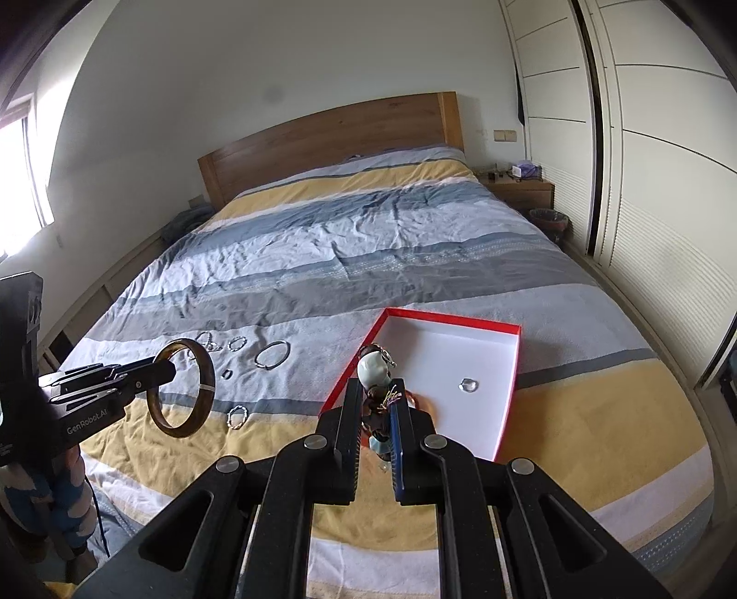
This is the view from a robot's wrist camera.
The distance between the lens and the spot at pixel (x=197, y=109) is 4.6 feet.
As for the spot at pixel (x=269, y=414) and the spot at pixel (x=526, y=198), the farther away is the spot at pixel (x=526, y=198).
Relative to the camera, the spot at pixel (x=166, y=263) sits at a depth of 3.7 feet.
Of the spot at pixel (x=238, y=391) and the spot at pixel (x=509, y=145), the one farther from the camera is the spot at pixel (x=509, y=145).
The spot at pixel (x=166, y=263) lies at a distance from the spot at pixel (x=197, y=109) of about 4.3 feet.
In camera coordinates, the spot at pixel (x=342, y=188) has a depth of 4.4 feet.
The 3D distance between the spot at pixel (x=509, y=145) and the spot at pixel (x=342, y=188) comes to 4.1 feet.
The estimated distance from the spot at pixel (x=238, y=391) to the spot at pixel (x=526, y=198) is 5.7 feet.
